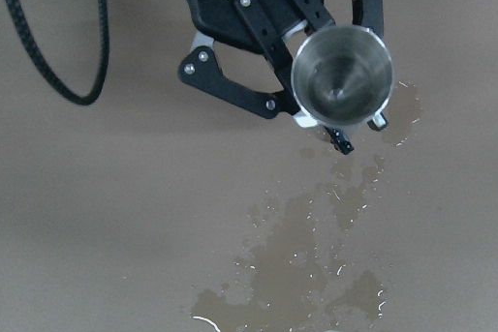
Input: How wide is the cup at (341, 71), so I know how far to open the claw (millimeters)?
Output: 48 mm
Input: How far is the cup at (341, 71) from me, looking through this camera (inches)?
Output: 9.0 in
